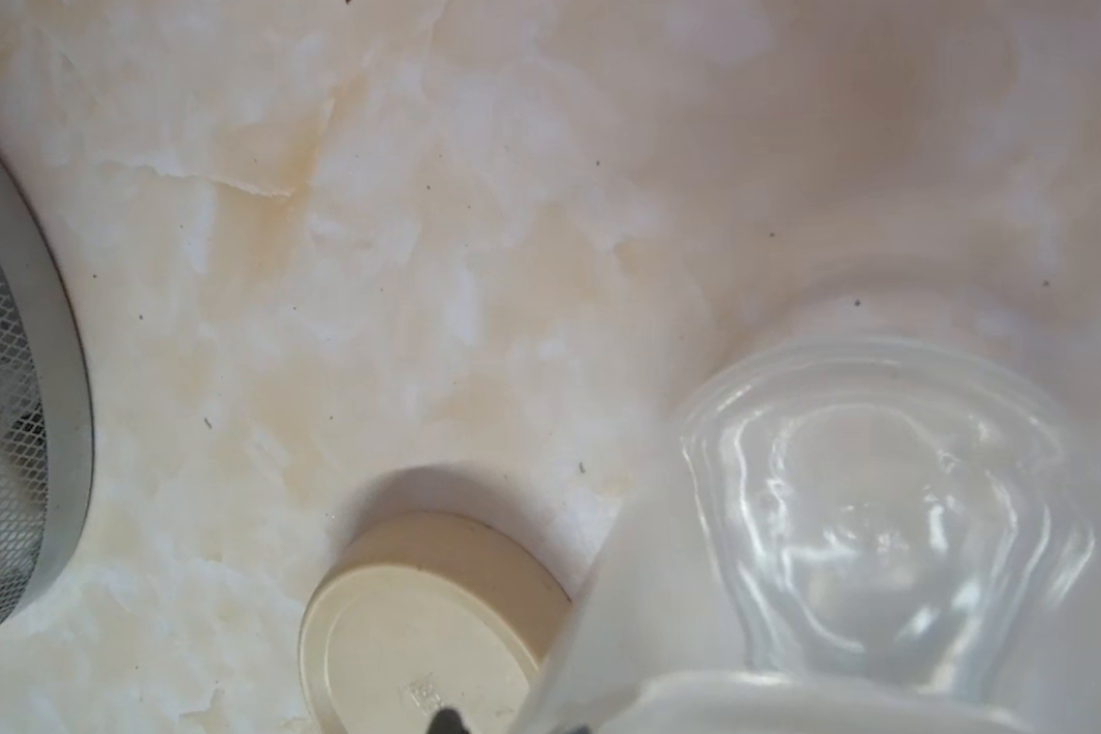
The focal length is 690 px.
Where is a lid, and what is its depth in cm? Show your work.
Position in the image: (438, 611)
Opposite edges: (310, 602), (517, 708)
Size in pixels = sqrt((517 - 310)^2 + (708 - 602)^2) = 233 px
Actual size: about 6.2 cm
Depth = focal length * actual size / size in pixels = 690 * 6.2 / 233 = 18.4 cm
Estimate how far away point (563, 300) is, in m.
0.166
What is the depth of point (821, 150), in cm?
13.9
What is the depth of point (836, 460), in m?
0.140
